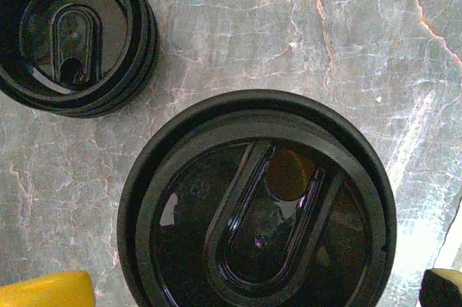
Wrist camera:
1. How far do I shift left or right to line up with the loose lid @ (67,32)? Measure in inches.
4.1 inches to the left
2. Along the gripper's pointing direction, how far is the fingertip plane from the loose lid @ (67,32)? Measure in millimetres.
128 millimetres
